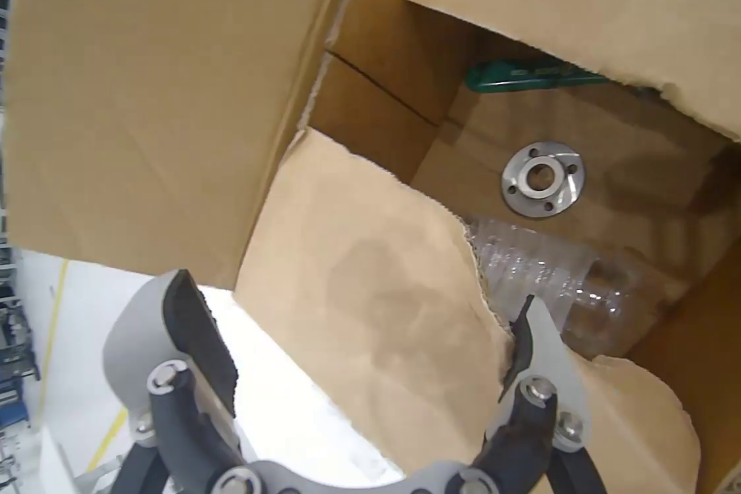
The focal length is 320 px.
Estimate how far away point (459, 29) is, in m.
0.21
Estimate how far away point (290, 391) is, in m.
0.44
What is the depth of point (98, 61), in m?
0.13
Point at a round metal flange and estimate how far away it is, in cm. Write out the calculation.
Pixel: (542, 178)
Edges: (543, 142), (543, 218)
Size in pixels = 218 - 142 = 76 px
Actual size ≈ 5.8 cm
Depth = focal length · actual size / size in pixels = 320 · 5.8 / 76 = 24.4 cm
